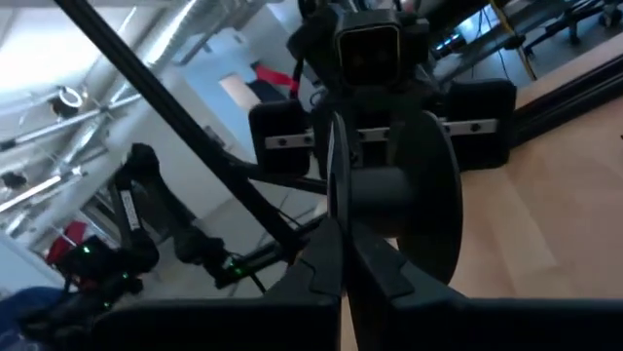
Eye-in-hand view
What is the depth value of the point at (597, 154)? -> Looks like 36 cm.
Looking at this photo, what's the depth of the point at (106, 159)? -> Depth: 378 cm.
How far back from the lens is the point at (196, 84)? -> It's 360 cm away.
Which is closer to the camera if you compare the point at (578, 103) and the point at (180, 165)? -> The point at (578, 103) is closest.
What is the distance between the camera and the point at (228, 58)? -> I'd say 380 cm.
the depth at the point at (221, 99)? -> About 376 cm.
